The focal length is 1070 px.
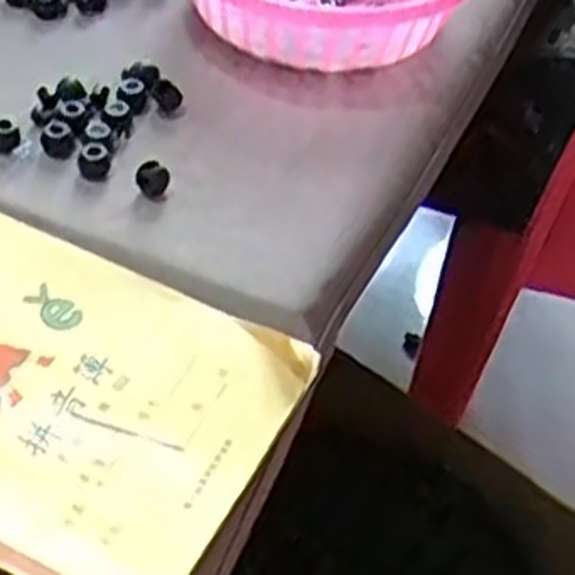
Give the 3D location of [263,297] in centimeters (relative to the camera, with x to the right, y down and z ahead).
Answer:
(-1.0, 0.4, 45.9)

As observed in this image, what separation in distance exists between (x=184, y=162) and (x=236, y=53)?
0.320ft

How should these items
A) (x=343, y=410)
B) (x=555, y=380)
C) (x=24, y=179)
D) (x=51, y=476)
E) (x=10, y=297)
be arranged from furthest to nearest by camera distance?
(x=555, y=380), (x=343, y=410), (x=24, y=179), (x=10, y=297), (x=51, y=476)

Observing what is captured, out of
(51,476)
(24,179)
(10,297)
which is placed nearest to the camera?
(51,476)

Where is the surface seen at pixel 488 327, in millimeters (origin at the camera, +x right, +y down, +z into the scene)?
(170, 35, 921)

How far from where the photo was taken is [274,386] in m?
0.429

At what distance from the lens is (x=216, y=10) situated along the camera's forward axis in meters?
0.572

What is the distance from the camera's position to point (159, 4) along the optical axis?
61.5cm

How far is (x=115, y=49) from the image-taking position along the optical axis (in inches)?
22.61

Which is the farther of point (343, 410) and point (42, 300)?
point (343, 410)

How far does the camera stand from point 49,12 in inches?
23.66

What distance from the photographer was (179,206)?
492 millimetres

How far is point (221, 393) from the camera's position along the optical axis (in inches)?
16.74

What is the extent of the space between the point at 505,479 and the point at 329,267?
0.426 m

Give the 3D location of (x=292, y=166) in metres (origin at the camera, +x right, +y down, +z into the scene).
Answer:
(0.002, -0.059, 0.524)

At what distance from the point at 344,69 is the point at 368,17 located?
0.042m

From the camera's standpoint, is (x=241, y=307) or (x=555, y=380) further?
(x=555, y=380)

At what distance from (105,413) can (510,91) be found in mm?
448

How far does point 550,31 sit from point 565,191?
11.9 cm

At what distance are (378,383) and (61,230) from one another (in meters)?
0.426

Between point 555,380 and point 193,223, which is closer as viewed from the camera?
point 193,223

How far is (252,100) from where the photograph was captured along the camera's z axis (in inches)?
21.89

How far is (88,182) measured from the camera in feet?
1.631
